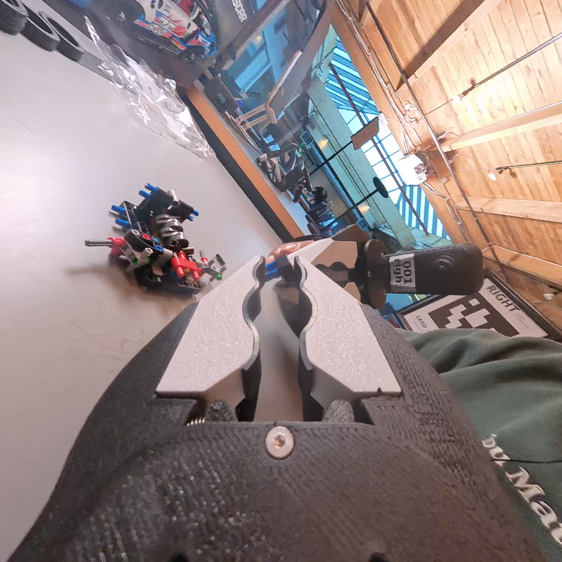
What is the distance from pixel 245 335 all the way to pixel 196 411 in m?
0.027

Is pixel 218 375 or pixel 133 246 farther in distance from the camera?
pixel 133 246

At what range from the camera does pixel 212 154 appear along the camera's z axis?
55.3cm

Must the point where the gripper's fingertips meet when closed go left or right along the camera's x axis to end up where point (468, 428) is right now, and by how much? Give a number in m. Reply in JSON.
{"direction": "right", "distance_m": 0.045}

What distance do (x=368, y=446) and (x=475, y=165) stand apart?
568.9cm

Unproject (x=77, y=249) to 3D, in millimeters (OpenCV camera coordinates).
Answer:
(-131, -20, 151)

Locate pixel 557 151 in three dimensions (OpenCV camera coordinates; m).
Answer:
(3.246, -1.519, 2.771)

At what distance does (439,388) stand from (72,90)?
40.0 centimetres

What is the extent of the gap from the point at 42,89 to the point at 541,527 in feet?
1.773

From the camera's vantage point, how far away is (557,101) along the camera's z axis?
8.166ft

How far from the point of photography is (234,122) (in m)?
1.033

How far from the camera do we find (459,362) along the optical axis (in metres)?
0.342

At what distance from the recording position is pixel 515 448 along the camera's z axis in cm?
21.8

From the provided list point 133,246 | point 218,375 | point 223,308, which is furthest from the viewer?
point 133,246

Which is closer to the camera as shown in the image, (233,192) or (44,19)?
(44,19)

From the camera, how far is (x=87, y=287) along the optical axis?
143 millimetres

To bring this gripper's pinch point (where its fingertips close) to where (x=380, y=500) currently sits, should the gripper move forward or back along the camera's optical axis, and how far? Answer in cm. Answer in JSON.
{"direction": "back", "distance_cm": 11.0}

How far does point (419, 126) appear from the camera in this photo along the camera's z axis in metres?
4.513

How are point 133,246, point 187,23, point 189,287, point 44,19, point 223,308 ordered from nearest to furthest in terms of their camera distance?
point 223,308
point 133,246
point 189,287
point 44,19
point 187,23

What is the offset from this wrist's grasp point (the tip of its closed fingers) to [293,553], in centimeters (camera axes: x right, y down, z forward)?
(0.2, 5.7, -11.6)

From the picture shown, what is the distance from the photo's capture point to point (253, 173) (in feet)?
2.136

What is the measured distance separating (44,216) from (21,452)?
0.129 m

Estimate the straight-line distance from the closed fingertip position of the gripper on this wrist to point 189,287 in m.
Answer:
0.098

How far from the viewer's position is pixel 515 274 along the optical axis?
15.387ft

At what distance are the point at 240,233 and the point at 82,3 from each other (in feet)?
1.269

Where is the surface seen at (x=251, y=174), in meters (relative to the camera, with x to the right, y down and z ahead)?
(-0.082, -0.295, 0.653)

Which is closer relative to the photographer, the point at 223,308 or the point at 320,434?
the point at 320,434
